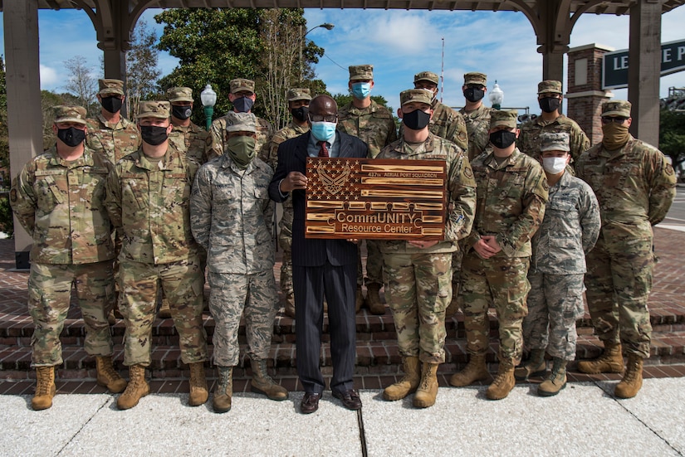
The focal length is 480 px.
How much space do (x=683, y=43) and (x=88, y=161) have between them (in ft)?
96.5

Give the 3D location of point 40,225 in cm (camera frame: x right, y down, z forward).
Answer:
(-237, -3, 376)

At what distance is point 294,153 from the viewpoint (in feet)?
11.8

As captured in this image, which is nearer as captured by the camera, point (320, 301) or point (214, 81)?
point (320, 301)

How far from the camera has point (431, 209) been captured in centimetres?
343

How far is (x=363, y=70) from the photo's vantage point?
4457mm

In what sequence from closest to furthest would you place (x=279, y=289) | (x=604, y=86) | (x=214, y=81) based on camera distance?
1. (x=279, y=289)
2. (x=604, y=86)
3. (x=214, y=81)

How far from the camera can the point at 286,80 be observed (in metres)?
18.6

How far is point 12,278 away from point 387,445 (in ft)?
20.0

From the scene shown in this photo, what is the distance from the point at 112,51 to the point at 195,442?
6442 mm

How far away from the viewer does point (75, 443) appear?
318 centimetres

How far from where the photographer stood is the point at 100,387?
397cm

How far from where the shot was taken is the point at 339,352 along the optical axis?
3.67m

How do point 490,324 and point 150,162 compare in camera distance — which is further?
point 490,324

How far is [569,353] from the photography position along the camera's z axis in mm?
3789

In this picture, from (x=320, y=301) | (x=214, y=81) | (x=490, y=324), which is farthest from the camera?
(x=214, y=81)

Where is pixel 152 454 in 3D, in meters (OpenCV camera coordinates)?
(-1.20, 1.44, 3.04)

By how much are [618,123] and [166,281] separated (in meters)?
3.91

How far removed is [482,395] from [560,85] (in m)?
3.12

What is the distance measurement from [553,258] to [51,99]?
48114 mm

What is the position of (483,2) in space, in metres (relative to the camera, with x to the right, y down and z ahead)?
(2.26, -3.61, 7.66)

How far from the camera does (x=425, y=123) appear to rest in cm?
360

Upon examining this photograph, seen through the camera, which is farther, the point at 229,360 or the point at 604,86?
the point at 604,86
